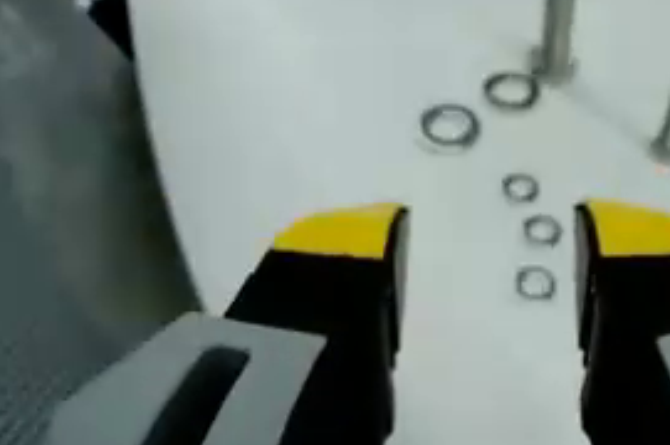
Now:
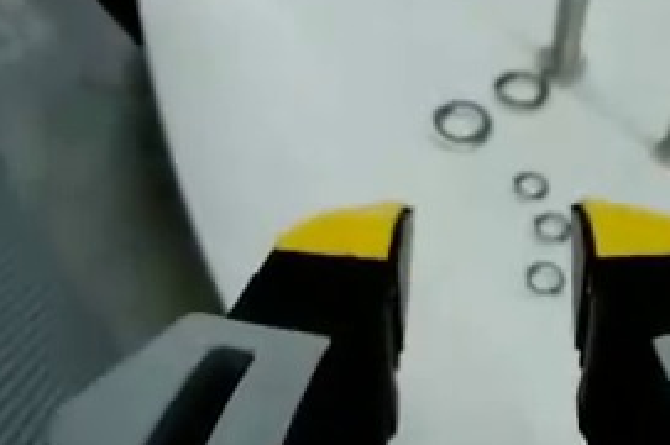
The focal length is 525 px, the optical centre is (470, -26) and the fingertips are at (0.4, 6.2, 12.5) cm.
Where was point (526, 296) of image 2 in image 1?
[517, 300]
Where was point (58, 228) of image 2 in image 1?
[54, 242]
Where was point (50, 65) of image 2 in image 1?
[48, 83]
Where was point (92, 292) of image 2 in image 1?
[86, 302]
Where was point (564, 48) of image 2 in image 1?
[554, 47]
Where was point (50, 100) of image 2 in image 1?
[49, 116]
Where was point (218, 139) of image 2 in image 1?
[208, 151]
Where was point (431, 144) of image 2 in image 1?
[418, 148]
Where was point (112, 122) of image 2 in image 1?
[106, 138]
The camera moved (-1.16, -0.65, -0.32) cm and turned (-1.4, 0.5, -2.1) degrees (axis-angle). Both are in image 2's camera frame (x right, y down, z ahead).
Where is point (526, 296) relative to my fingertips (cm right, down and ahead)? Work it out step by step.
In image 1: (517, 300)
Lens distortion: too large to triangulate
Depth ≈ 19.9 cm
Right of the camera ≈ 2.5 cm
Down from the camera ≈ 14.1 cm
Offset = (right, down, depth) − fingertips = (2.5, 14.1, 19.9) − (0.4, 6.2, 12.5) = (2.1, 7.9, 7.4) cm
Between the fingers? no
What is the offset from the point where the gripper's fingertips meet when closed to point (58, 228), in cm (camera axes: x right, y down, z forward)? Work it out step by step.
In image 1: (54, 242)
Lens distortion: too large to triangulate
Depth ≈ 15.6 cm
Right of the camera ≈ -18.1 cm
Down from the camera ≈ 11.2 cm
Offset = (right, down, depth) − fingertips = (-18.1, 11.2, 15.6) − (0.4, 6.2, 12.5) = (-18.5, 5.0, 3.1) cm
Between the fingers? no
